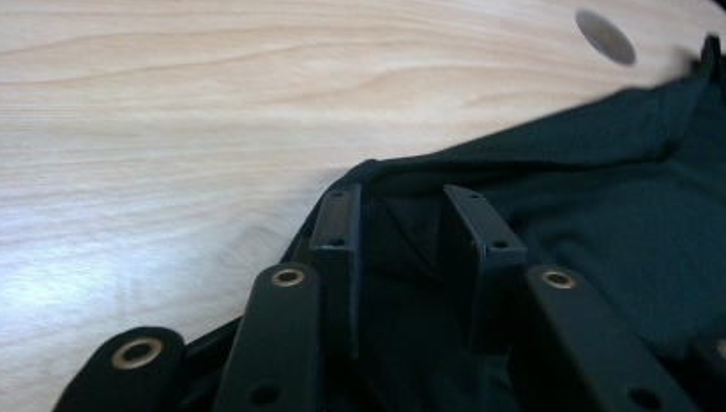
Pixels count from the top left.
[request] What distance is there between the spot at pixel [135, 135] and the dark cloth at [610, 170]? Use a full sentence.
[reply] Measured in 3D, the distance from the spot at pixel [135, 135] to the dark cloth at [610, 170] is 0.193 m.
[request] depth of the spot at pixel [437, 188]
Use a full sentence.
[reply] The photo places the spot at pixel [437, 188] at a depth of 0.126 m.
[request] What's the z-distance of the spot at pixel [605, 99] from the camera? Use a full sentence.
[reply] The distance between the lens and the spot at pixel [605, 99] is 0.203 m.
